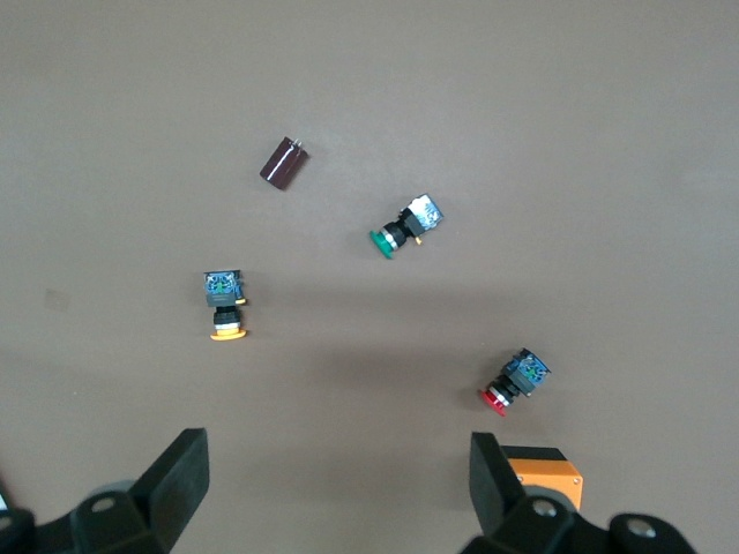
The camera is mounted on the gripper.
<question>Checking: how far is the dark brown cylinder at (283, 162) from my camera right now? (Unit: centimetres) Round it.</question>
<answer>48 cm</answer>
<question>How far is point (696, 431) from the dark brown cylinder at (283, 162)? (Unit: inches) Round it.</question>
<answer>23 in</answer>
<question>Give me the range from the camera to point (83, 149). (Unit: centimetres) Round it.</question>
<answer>51 cm</answer>
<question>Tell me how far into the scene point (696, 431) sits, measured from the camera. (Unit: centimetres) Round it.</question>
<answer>55 cm</answer>
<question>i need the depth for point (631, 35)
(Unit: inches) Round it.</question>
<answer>19 in</answer>
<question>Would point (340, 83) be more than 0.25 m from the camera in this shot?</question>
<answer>yes</answer>
